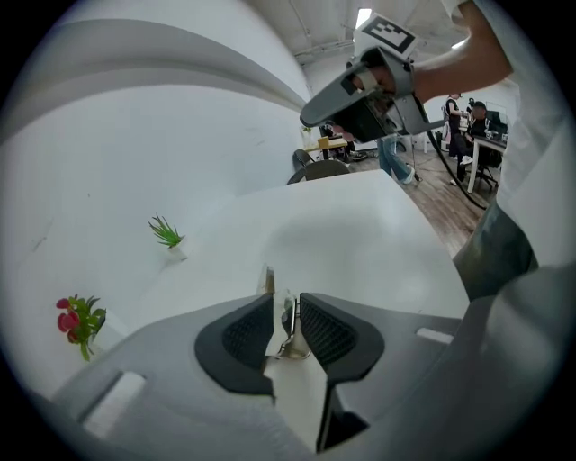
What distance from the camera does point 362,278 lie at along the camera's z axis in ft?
0.500

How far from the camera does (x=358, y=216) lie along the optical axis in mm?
245

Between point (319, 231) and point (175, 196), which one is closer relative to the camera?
point (319, 231)

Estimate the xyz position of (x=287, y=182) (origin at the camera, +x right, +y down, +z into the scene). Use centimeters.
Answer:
(-0.7, -42.2, 120.0)

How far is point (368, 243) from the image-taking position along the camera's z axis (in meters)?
0.190

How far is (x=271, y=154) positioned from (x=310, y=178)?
40.8 cm

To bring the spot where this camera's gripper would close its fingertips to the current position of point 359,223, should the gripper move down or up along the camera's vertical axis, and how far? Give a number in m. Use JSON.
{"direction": "up", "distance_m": 0.062}

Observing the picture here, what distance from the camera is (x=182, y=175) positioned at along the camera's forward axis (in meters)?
0.376

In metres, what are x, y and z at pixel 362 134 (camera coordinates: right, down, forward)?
(0.108, -0.138, 0.161)

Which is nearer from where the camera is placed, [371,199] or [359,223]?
[359,223]

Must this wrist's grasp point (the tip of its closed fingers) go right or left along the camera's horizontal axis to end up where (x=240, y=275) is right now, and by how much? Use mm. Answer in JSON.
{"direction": "left", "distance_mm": 89}

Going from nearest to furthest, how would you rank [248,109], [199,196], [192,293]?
[192,293] → [199,196] → [248,109]

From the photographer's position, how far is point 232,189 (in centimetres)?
59.8

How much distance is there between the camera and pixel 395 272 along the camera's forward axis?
0.141 metres

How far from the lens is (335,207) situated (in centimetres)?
29.2

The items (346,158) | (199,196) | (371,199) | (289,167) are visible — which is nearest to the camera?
(371,199)

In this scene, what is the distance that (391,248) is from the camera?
16.8cm

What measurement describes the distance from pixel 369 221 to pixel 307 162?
1442 millimetres

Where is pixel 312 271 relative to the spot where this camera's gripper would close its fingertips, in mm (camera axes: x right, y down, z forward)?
(27, 7, 75)

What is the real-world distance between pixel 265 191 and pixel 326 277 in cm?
45.0

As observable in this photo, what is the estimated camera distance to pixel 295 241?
245 millimetres

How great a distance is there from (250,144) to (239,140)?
0.095m

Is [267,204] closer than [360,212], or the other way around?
[360,212]

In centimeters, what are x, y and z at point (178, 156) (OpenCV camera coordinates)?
(-37.6, -24.8, 35.8)

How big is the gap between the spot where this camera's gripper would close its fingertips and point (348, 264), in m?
0.100

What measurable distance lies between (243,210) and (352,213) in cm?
33.7

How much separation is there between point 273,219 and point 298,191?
15.0 cm
